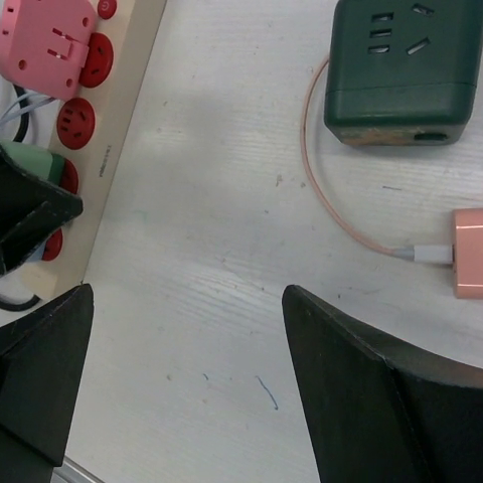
**Question:** In this photo, which edge of the dark green adapter cube @ (406, 55) faces toward the pink adapter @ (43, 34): left or right?
**Answer:** left

**Question:** A tray lid slides in from the camera's right side. Which is hidden first: the pink adapter or the dark green adapter cube @ (406, 55)?
**Answer:** the dark green adapter cube

**Question:** Would the pink adapter need a longer hook than the dark green adapter cube @ (406, 55) to pull it in to the camera?
**Answer:** yes

**Question:** If the dark green adapter cube @ (406, 55) and the pink adapter were slid sideways until both sat on one line of sight from the camera, which would block the view of the other, the pink adapter or the dark green adapter cube @ (406, 55)?
**Answer:** the dark green adapter cube

